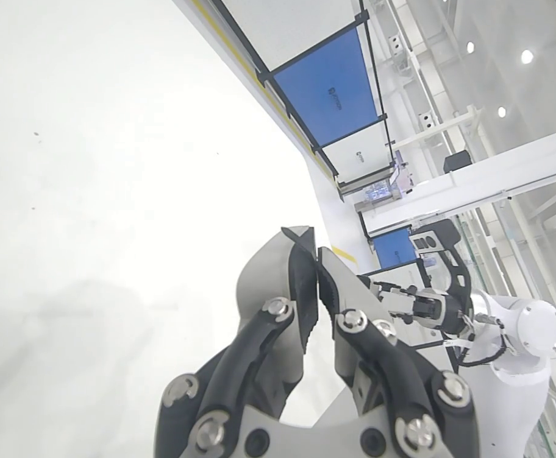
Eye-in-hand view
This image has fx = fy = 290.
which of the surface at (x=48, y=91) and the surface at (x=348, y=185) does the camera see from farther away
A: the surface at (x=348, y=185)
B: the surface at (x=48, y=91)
A
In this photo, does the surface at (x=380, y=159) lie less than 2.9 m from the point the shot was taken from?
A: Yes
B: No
B
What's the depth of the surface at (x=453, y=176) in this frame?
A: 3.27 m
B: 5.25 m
A
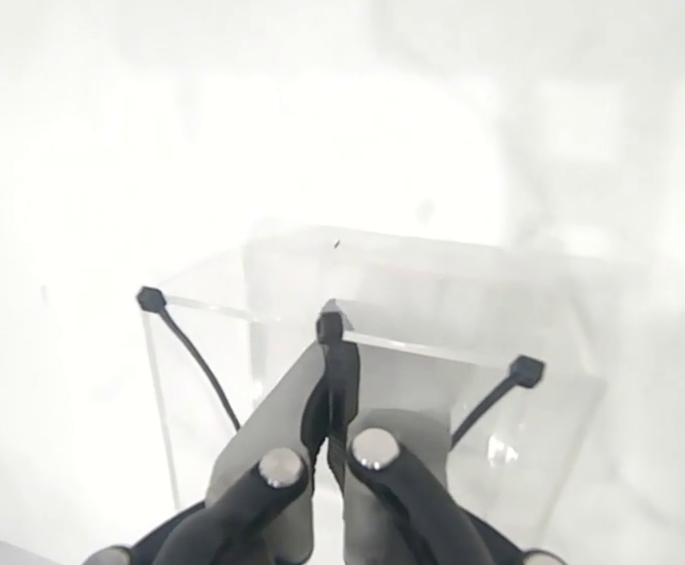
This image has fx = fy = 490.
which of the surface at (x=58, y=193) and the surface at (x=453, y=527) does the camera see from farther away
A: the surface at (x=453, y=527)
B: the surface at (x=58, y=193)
B
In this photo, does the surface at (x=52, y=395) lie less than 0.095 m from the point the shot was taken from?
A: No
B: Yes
A
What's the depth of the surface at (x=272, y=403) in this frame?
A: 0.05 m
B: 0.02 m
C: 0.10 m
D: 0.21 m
C
